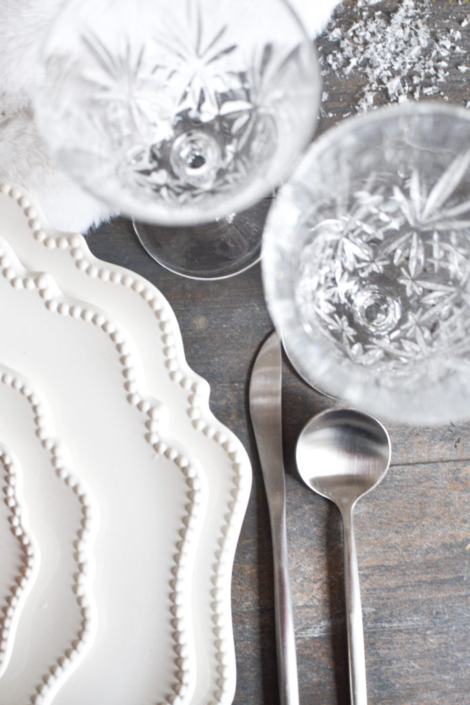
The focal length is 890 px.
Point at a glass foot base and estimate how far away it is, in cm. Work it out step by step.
Pixel: (208, 244)
Endpoints: (147, 251), (260, 237)
Apparent size = sqrt((260 - 147)^2 + (251 - 237)^2) = 114 px
Real size ≈ 5.4 cm
Depth = focal length * real size / apparent size = 890 * 5.4 / 114 = 42.2 cm
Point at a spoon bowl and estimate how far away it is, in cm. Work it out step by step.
Pixel: (343, 454)
Endpoints: (321, 494), (366, 414)
Apparent size = sqrt((366 - 321)^2 + (494 - 414)^2) = 92 px
Real size ≈ 4.3 cm
Depth = focal length * real size / apparent size = 890 * 4.3 / 92 = 41.6 cm
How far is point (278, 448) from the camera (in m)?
0.409
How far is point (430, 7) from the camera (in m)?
0.423
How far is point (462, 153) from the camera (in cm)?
38.3
